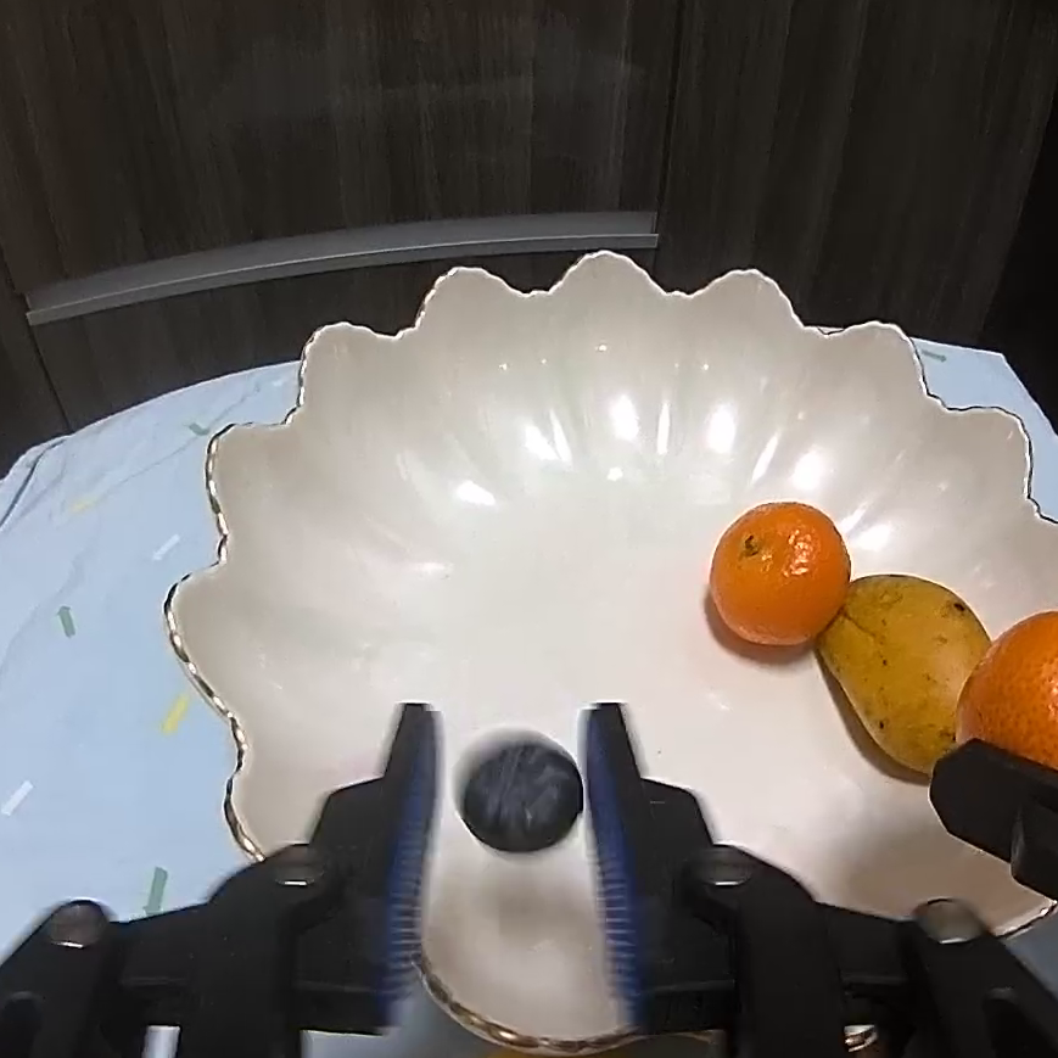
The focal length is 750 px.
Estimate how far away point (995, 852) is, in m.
0.100
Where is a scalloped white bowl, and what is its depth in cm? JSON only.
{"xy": [481, 524], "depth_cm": 27.6}
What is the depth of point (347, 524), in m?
0.247
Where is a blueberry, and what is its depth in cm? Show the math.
Location: (521, 799)
Edge pixels: (478, 839), (564, 753)
Span in the image = √((564 − 478)² + (839 − 753)²) = 122 px
Actual span ≈ 1.9 cm
Depth = focal length × actual span ÷ span in the image = 750 × 1.9 ÷ 122 = 11.7 cm
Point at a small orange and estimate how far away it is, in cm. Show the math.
Location: (778, 578)
Edge pixels: (780, 502), (780, 645)
Span in the image = 645 − 502 = 143 px
Actual span ≈ 4.5 cm
Depth = focal length × actual span ÷ span in the image = 750 × 4.5 ÷ 143 = 23.6 cm
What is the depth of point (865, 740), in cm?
21.6
